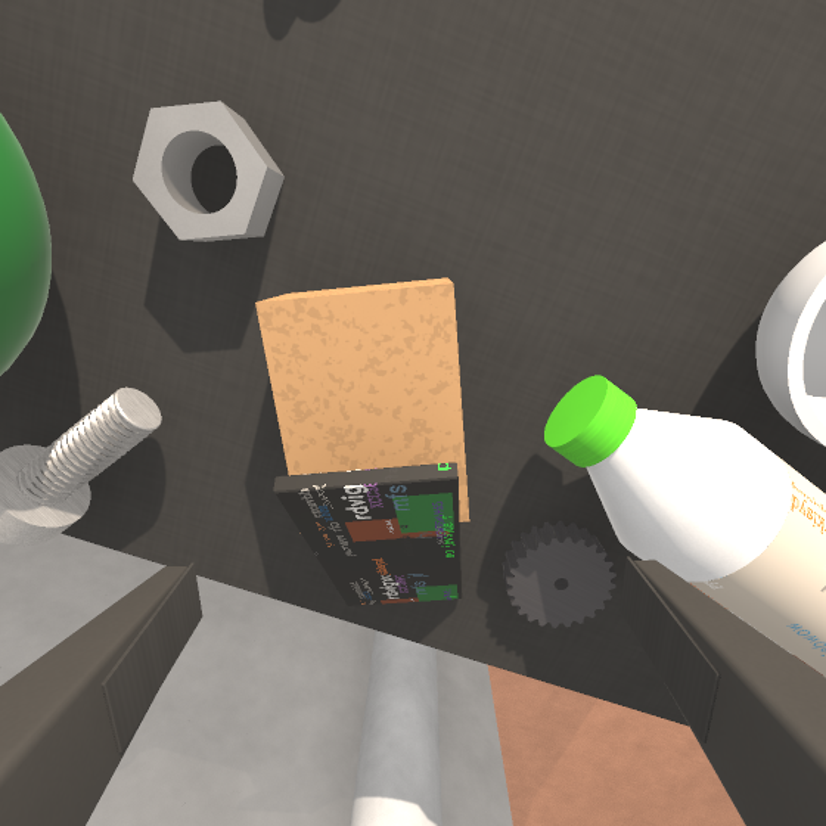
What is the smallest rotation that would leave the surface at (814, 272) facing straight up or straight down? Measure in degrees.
approx. 87 deg

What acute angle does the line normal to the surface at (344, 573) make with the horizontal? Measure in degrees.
approx. 57 deg

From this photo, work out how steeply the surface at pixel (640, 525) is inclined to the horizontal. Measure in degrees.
approx. 51 deg

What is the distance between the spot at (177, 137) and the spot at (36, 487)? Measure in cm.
approx. 13.7 cm

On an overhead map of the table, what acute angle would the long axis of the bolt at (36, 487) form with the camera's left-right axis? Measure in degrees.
approx. 36 deg

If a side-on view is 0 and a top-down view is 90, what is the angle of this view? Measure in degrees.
approx. 72 deg

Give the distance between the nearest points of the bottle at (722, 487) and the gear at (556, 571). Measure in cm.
approx. 1.4 cm

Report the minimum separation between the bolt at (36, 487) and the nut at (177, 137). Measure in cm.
approx. 6.0 cm

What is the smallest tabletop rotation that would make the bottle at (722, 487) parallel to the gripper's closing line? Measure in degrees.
approx. 36 deg

